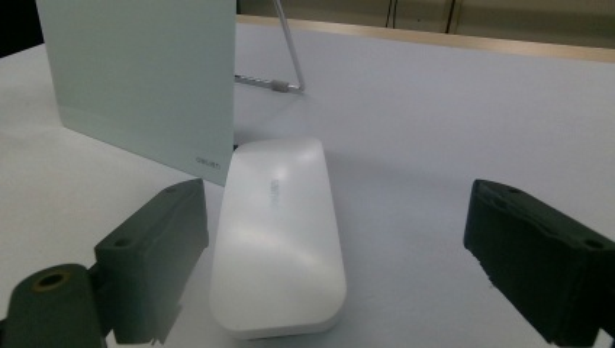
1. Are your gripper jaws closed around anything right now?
No, they are open.
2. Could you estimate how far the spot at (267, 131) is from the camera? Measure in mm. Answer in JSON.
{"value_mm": 275}
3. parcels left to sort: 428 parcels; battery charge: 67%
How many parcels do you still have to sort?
I still have 428 parcels left to sort.
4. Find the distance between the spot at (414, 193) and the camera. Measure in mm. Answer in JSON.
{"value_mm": 206}
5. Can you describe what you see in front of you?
I see a white tabletop with a smooth, rounded white object lying between my open dark gripper jaws. A pale grey-green panel stands on the left, with a thin white support behind it. A light brown edge runs along the far side of the table.
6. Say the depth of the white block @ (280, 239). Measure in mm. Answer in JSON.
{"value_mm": 156}
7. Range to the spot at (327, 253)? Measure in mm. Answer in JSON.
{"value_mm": 150}
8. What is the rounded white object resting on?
The white tabletop.
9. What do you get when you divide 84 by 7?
Dividing 84 by 7 gives 12.
